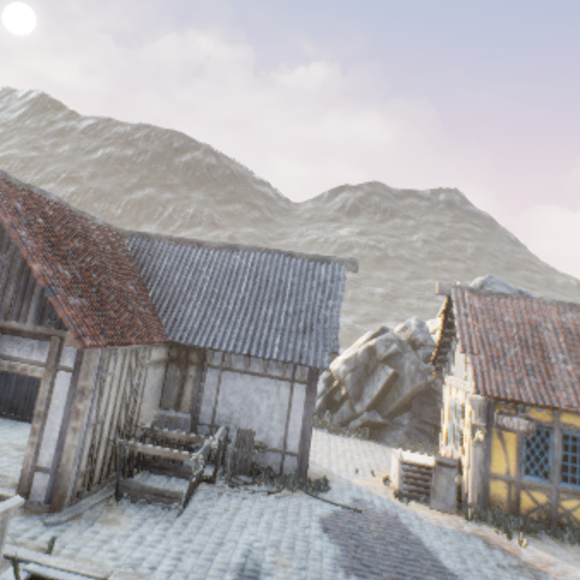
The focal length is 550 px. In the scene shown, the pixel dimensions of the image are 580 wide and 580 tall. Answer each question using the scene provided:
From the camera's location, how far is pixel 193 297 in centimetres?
1602

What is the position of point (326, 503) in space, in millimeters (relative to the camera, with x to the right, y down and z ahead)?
(769, 4811, 14075)

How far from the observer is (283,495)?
14.1 meters

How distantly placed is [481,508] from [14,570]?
11.3 m

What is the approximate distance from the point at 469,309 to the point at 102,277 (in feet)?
34.8

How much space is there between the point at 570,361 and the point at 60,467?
12941mm

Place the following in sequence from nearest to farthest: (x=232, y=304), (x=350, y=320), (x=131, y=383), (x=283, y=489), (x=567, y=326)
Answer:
(x=131, y=383) → (x=283, y=489) → (x=232, y=304) → (x=567, y=326) → (x=350, y=320)

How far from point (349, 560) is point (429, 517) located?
4.28 metres

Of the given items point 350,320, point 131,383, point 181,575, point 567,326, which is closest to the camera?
point 181,575

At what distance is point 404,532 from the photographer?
42.9 ft

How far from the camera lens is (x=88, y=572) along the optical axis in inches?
332

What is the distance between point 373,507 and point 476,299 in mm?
6796

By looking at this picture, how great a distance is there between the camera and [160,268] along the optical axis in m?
16.8

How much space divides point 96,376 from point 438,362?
12.5 meters

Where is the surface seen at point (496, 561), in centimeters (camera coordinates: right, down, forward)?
(399, 518, 1240)

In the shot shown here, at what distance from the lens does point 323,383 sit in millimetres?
26968

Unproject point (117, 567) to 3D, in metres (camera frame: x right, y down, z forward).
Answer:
(-2.63, 4.02, 8.90)

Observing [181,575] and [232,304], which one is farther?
[232,304]

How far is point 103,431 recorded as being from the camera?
38.3 feet

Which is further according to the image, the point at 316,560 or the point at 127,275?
the point at 127,275

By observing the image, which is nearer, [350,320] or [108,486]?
[108,486]

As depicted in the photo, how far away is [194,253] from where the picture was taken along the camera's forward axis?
17.2m

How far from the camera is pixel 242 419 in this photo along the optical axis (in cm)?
1554
